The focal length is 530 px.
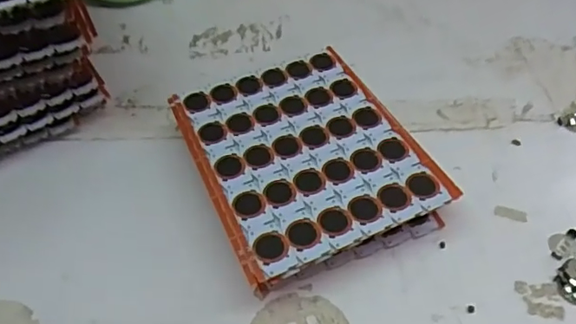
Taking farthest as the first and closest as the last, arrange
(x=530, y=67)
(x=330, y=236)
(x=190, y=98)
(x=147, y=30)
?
(x=147, y=30), (x=530, y=67), (x=190, y=98), (x=330, y=236)

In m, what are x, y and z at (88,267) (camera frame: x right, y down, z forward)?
(-0.118, 0.062, 0.310)

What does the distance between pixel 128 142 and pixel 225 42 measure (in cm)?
13.2

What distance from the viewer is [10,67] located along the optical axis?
0.312 m

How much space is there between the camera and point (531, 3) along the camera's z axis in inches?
18.59

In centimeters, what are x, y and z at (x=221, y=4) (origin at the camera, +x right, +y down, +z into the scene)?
(-6.1, -14.6, 48.6)

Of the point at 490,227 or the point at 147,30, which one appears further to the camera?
the point at 147,30

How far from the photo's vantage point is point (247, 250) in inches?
10.54

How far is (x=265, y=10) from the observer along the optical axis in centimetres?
47.5

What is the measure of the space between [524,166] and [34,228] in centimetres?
31.7

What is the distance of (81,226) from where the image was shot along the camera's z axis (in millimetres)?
329

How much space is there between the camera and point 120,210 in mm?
337

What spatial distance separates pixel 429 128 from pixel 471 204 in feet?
0.227

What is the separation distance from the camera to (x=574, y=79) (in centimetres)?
39.9

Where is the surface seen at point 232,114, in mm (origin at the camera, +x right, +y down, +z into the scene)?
(-36, -30, 334)

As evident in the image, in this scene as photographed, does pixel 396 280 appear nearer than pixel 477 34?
Yes

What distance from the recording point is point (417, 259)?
11.93 inches

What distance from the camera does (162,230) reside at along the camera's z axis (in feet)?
1.072

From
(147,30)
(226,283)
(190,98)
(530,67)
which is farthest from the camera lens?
(147,30)

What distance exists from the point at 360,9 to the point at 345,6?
0.56 inches

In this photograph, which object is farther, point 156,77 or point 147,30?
point 147,30

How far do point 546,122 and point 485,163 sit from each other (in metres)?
0.063

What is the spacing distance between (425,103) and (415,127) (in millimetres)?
27
